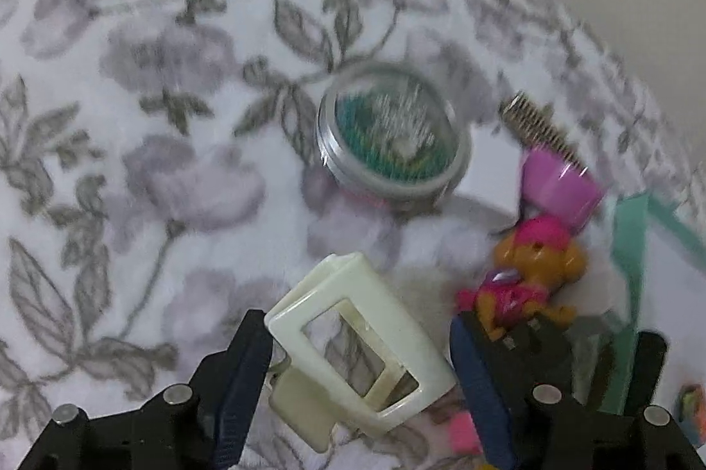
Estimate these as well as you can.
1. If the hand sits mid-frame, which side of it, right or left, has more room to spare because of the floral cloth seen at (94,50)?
Right
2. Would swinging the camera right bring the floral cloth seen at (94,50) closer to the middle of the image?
No
